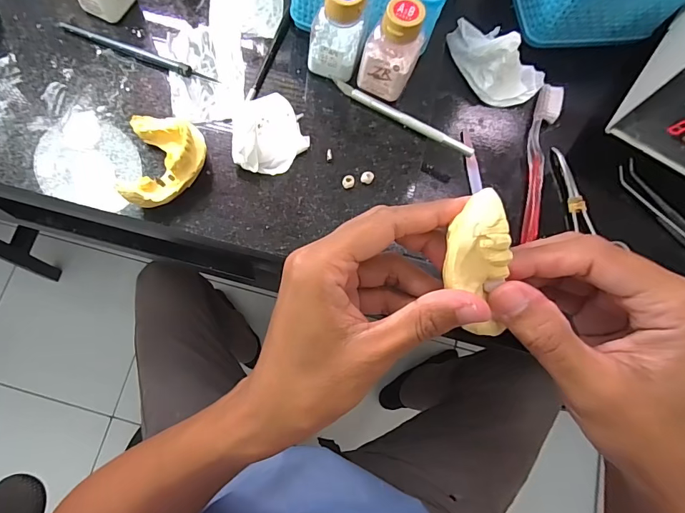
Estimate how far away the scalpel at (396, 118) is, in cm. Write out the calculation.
Edge pixels: (335, 84), (473, 155)
Physical size across the line of sight ≈ 13.4 cm
Size in pixels = √((473 − 335)² + (155 − 84)²) = 155 px
Focal length ≈ 400 px
Distance = focal length × physical size / size in pixels = 400 × 13.4 / 155 = 34.6 cm
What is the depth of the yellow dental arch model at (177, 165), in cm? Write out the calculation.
Edge pixels: (153, 117), (153, 208)
Physical size across the line of sight ≈ 7.3 cm
Size in pixels = 208 − 117 = 91 px
Distance = focal length × physical size / size in pixels = 400 × 7.3 / 91 = 32.1 cm
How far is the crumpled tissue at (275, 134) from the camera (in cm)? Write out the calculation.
Edge pixels: (271, 93), (271, 176)
Physical size across the line of sight ≈ 6.8 cm
Size in pixels = 176 − 93 = 83 px
Distance = focal length × physical size / size in pixels = 400 × 6.8 / 83 = 32.8 cm
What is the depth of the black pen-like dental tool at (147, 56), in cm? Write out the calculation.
Edge pixels: (57, 26), (216, 82)
Physical size across the line of sight ≈ 15.0 cm
Size in pixels = √((216 − 57)² + (82 − 26)²) = 169 px
Distance = focal length × physical size / size in pixels = 400 × 15.0 / 169 = 35.5 cm
